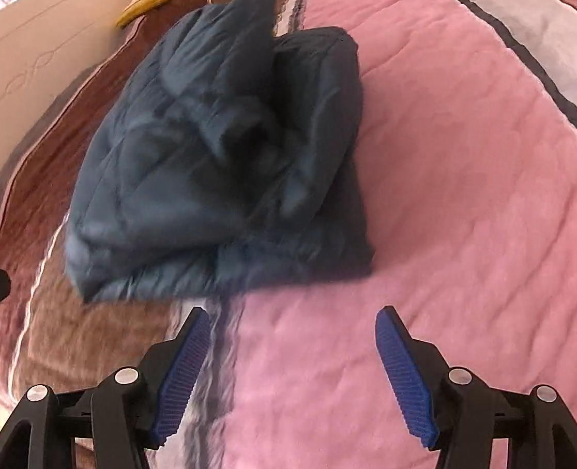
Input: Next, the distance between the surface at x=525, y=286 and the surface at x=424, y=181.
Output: 12.2 centimetres
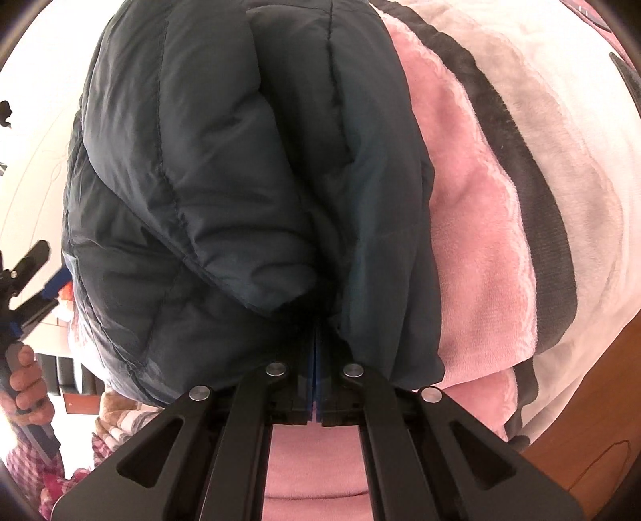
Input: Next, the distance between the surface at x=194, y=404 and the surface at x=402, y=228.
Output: 8.8 centimetres
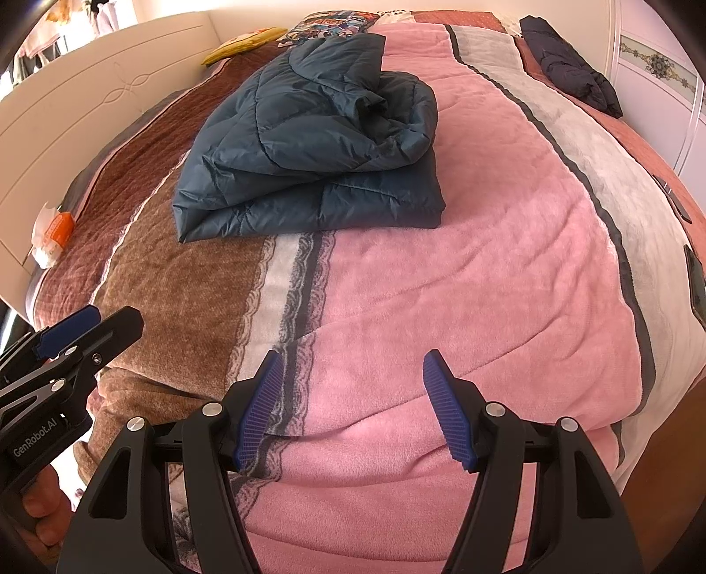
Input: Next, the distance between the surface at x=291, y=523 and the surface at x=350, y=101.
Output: 32.2 centimetres
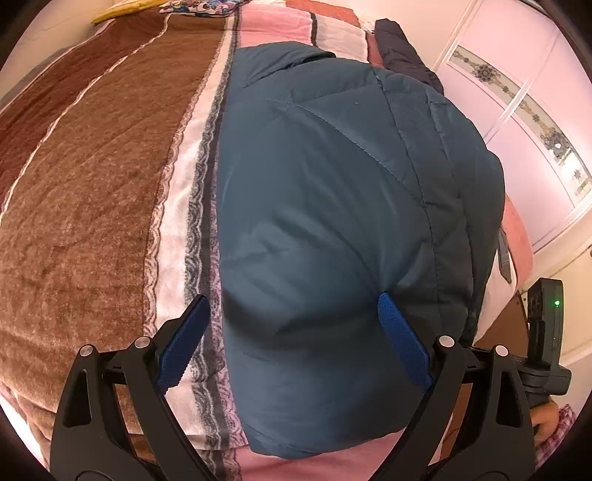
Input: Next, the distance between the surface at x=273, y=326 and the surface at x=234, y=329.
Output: 2.8 centimetres
